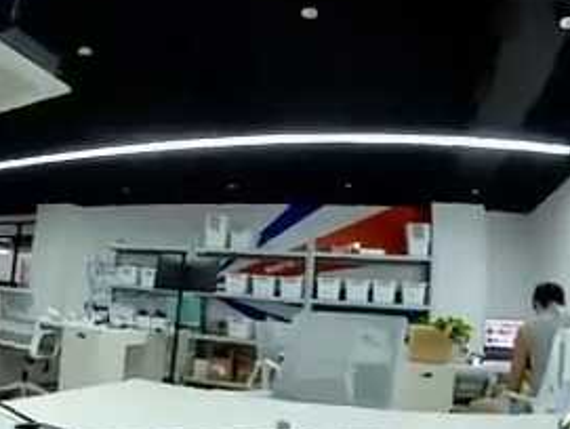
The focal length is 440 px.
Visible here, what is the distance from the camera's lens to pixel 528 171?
4.420 metres

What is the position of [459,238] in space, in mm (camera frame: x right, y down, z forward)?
(2041, 222, 4877)

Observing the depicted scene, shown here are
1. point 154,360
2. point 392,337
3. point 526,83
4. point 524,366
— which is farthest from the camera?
point 154,360

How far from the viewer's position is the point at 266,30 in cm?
281.6

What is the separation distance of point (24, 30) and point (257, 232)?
351.3 cm

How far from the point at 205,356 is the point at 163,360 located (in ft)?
3.571

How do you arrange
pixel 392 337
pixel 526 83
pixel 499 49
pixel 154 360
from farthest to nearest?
1. pixel 154 360
2. pixel 526 83
3. pixel 499 49
4. pixel 392 337

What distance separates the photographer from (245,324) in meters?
5.014

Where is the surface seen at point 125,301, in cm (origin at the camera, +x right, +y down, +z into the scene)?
(-184.4, 100.9, 484.7)

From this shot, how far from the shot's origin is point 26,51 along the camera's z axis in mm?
2487

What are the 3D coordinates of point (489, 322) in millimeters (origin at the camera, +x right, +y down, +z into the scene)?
(1528, 719, 2945)

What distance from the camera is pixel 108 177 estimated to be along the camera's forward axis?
4993 millimetres

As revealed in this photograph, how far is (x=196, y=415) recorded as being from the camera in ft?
2.536

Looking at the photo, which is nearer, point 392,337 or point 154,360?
point 392,337

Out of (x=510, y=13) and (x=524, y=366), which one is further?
(x=510, y=13)

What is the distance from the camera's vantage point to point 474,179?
16.266ft

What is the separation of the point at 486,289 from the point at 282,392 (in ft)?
12.604

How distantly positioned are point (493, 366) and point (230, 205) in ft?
12.184

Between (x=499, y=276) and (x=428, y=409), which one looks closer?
(x=428, y=409)

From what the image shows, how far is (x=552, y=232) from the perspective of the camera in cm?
421.0

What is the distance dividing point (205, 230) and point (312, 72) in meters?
2.751

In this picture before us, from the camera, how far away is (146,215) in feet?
17.157

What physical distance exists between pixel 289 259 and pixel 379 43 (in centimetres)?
292.9
